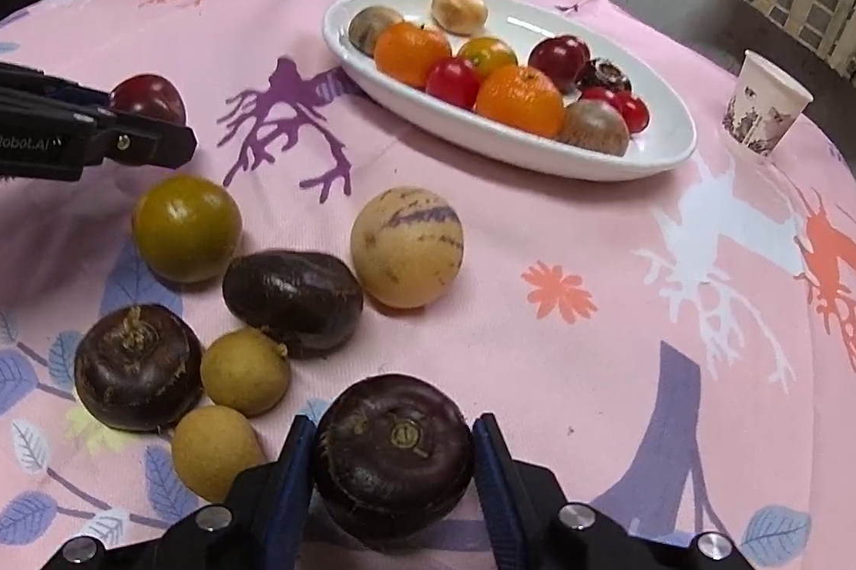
[request] I want to know how far the striped yellow melon-like fruit at (405, 237) is from the camera.
[reply] 14.7 cm
[request] I'm curious how wide the dark round fruit at (393, 446) is.
[reply] 4.0 cm
[request] Would a ruler show the striped yellow melon-like fruit at (405, 237) as wider than 7 cm?
[reply] no
